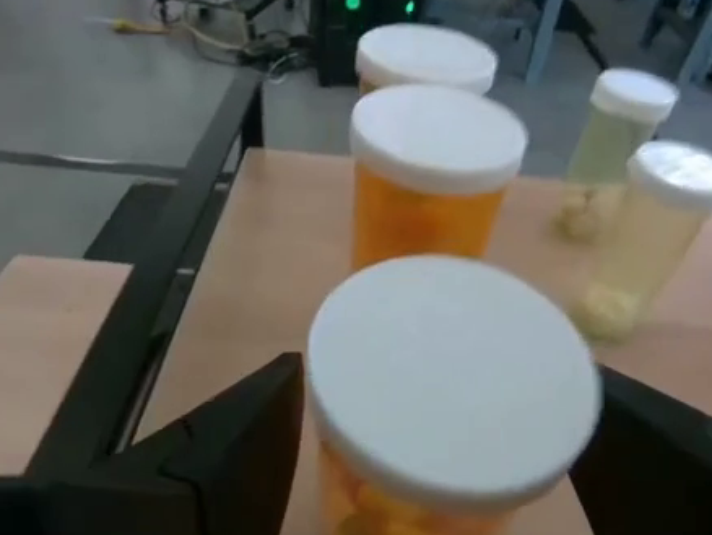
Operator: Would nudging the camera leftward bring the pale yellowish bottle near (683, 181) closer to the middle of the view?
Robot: No.
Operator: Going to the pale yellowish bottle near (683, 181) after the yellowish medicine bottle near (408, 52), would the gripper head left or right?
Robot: Right.
